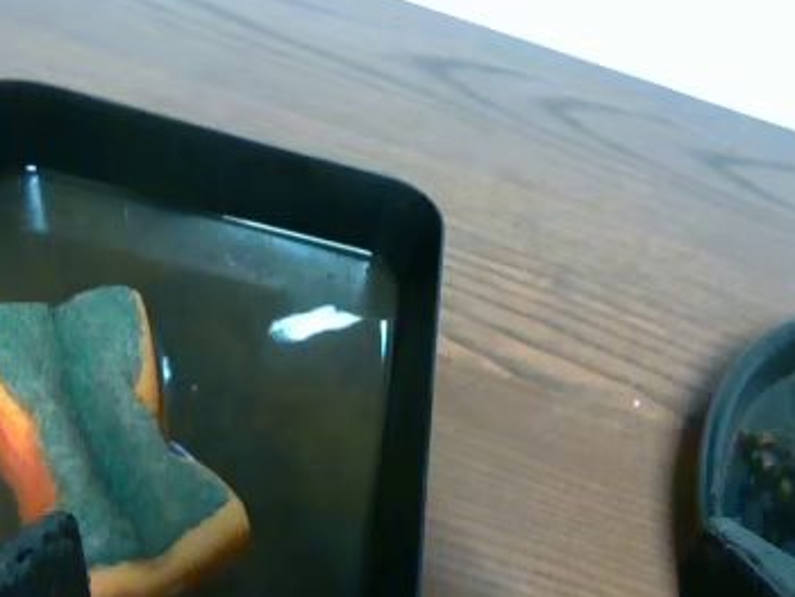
Right now, the rectangular tray at x=51, y=194 is 257 mm from the gripper tips.
In the pointing direction, the distance still to close between the jaws and the sponge at x=60, y=371 is 106 mm.
Relative to the end effector, the sponge at x=60, y=371 falls on the left.
